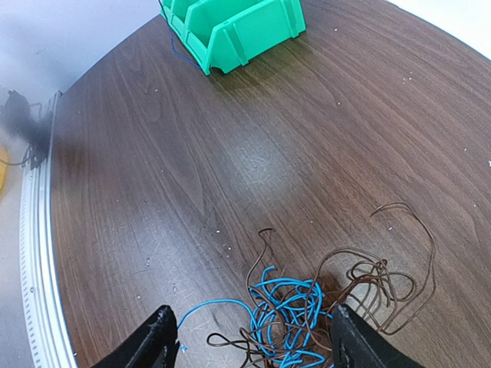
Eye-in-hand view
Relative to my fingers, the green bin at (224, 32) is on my left.
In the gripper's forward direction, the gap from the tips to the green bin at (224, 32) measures 28.2 cm.
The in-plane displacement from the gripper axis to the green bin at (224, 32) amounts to 3.4 cm left and 14.4 cm up.
